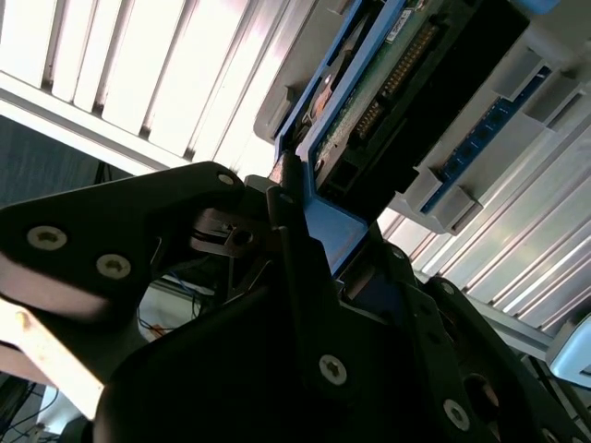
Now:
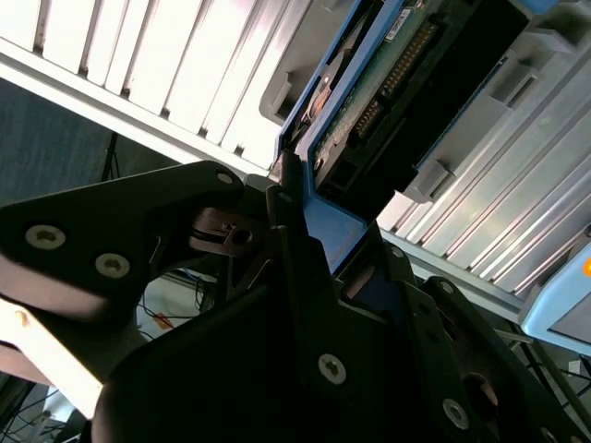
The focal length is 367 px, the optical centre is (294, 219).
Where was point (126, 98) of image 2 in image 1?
[99, 115]
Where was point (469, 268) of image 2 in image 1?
[492, 302]
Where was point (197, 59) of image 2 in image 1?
[180, 70]
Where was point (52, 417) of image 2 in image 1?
[45, 429]
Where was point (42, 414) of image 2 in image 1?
[36, 427]
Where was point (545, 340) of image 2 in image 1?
[577, 382]
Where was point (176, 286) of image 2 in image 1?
[173, 297]
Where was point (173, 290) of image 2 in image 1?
[169, 301]
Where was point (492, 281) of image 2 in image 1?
[517, 315]
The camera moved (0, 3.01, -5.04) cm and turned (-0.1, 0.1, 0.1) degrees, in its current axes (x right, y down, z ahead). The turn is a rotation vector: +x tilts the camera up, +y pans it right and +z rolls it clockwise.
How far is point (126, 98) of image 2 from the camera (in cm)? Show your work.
Match in image 1: (99, 115)
Lens distortion: small
Corrected for the turn = (99, 115) rotated by (0.1, -0.1, -0.1) degrees = (98, 115)
Shift in x = 98 - 126 = -28 px
Pixels from centre = 98 - 294 = -196 px
Depth = (focal length * move right - pixels from centre * move ahead) / shift = (367 * 0 - (-196) * (-5.04)) / (-28) = (0 - 987.84) / (-28) = -987.84 / (-28) = 35.3 cm
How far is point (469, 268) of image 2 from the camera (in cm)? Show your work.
Match in image 1: (492, 302)
Lens distortion: small
Corrected for the turn = (492, 302) rotated by (0.1, -0.1, -0.1) degrees = (491, 301)
Shift in y = 301 - 268 = 33 px
Pixels from centre = 301 - 219 = 82 px
Depth = (focal length * move down - pixels from centre * move ahead) / shift = (367 * 3.01 - 82 * (-5.04)) / 33 = (1104.67 - (-413.28)) / 33 = 1517.95 / 33 = 46.0 cm
